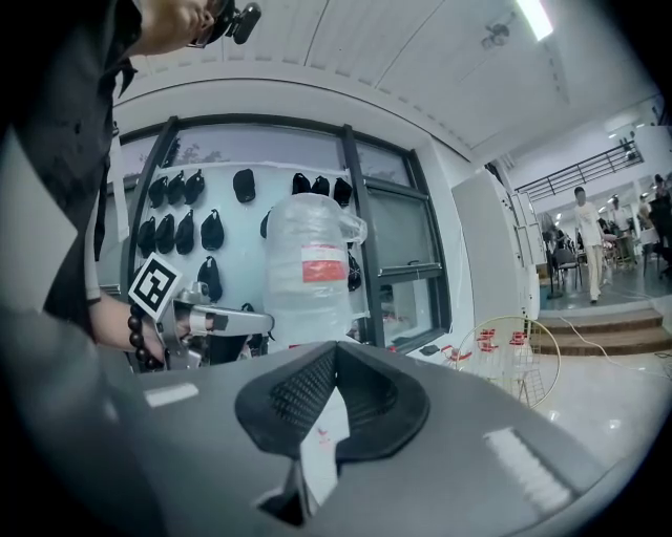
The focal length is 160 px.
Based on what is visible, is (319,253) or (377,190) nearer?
(319,253)

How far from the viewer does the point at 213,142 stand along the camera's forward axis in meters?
0.924

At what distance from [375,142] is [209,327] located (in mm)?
2089

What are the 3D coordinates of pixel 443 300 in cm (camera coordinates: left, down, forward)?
(-110.4, 37.0, 149.3)

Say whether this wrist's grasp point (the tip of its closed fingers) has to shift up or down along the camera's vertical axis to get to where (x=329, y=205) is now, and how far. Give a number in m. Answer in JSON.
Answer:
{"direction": "up", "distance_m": 0.235}

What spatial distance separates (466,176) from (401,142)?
1052 mm

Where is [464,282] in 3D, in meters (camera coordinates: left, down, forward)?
(-1.144, 0.156, 1.232)

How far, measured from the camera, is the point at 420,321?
1507 mm

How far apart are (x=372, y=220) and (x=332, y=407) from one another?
3.854 ft

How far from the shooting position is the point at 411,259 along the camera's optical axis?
138.3 cm

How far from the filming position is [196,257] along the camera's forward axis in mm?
813

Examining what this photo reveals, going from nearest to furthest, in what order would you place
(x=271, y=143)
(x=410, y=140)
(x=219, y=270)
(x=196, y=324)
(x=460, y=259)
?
(x=196, y=324)
(x=219, y=270)
(x=271, y=143)
(x=460, y=259)
(x=410, y=140)

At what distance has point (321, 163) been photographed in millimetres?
1265

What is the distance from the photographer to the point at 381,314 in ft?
3.624

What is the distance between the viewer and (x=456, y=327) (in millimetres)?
1321

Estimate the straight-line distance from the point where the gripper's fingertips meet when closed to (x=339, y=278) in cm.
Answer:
35.2

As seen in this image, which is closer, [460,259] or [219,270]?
[219,270]

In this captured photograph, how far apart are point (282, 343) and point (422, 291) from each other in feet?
5.059

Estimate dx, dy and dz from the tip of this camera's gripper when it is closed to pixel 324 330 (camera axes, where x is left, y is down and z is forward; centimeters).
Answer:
(3.3, 12.6, 31.0)

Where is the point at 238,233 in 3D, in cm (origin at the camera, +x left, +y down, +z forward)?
(66.4, -21.4, 93.4)

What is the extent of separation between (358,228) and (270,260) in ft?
0.997

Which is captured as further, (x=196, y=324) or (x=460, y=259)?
(x=460, y=259)

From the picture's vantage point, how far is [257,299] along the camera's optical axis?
3.050 ft

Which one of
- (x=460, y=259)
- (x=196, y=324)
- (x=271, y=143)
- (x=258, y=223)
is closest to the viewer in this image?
(x=196, y=324)

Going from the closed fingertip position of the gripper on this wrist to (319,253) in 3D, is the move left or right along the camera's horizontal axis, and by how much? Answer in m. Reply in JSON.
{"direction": "left", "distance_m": 0.047}

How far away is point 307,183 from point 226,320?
3.865 ft

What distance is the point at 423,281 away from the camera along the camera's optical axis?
5.154 feet
